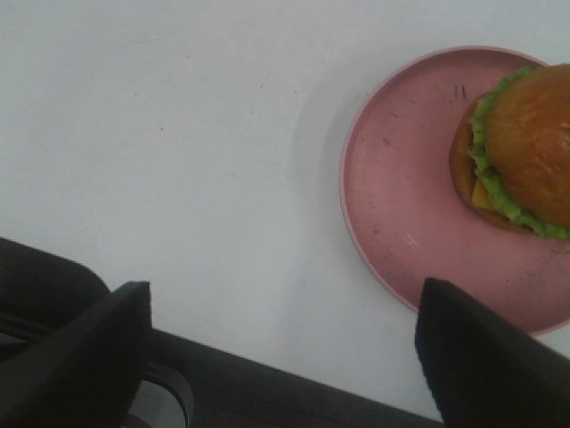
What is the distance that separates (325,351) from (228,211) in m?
0.117

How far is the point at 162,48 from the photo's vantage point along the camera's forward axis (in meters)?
0.338

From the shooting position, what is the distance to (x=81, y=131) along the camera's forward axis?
320 millimetres

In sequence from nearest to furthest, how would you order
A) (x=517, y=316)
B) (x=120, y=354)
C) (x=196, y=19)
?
(x=120, y=354), (x=517, y=316), (x=196, y=19)

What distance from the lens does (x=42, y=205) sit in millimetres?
308

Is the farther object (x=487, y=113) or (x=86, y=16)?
(x=86, y=16)

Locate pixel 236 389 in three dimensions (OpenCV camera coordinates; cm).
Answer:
(-3.2, 12.8, 29.6)

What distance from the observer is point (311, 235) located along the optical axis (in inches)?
12.55

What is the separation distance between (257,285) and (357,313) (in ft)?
0.237

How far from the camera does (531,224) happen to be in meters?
0.272

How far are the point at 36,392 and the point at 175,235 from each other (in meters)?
0.246

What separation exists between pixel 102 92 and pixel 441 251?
0.271 metres

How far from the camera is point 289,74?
0.343m

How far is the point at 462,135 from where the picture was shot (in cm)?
30.2

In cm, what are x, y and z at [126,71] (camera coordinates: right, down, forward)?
(-11.8, -9.2, 33.1)

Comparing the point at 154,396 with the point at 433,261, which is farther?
the point at 433,261

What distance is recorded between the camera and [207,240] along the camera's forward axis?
312 mm
